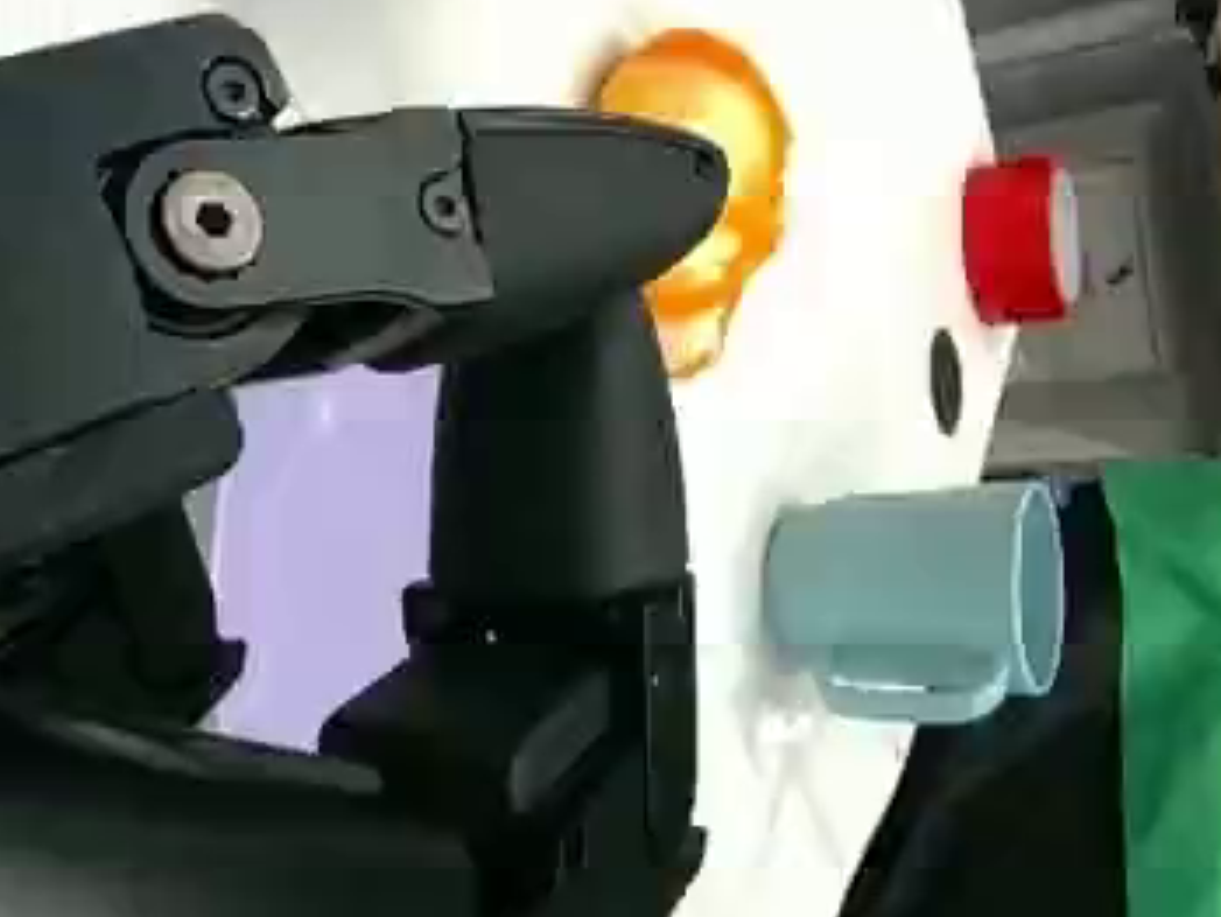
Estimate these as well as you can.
- gripper opening for the mug at (911, 596) (inches): 4.4
- the plate at (320, 516) depth from viewpoint (inches): 12.1
- the plate at (320, 516) to the red button at (1016, 232) dist (inches): 23.0
- depth reading for the mug at (911, 596) (inches): 18.9
- the red button at (1016, 232) camera range (inches): 29.9
